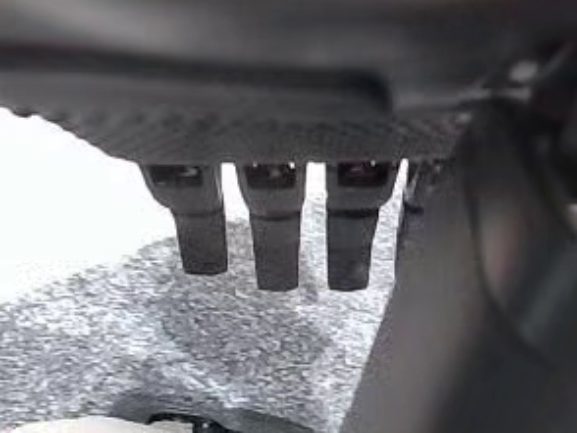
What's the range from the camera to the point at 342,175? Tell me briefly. The point at 342,175 sits about 6 inches away.
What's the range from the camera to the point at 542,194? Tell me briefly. The point at 542,194 sits about 2 inches away.
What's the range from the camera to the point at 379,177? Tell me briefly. The point at 379,177 sits about 6 inches away.
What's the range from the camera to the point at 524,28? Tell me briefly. The point at 524,28 sits about 2 inches away.
